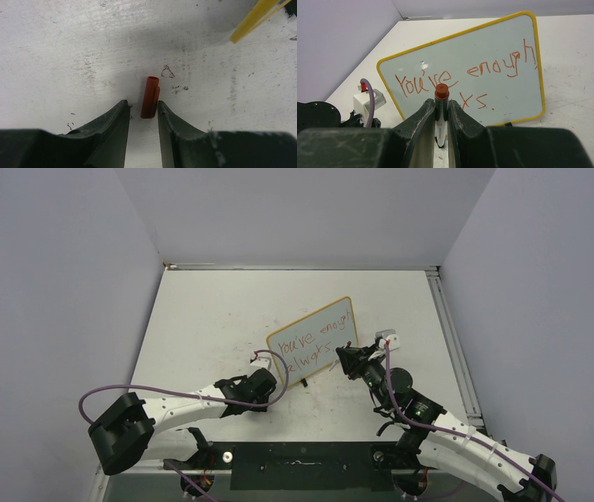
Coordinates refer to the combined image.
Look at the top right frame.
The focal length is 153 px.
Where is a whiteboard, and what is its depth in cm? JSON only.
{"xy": [465, 49], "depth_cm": 27.0}
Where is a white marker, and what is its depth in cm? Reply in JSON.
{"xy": [440, 115], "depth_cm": 12.5}
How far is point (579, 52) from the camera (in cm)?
38.9
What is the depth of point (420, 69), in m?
0.29
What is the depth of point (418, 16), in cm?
86.0
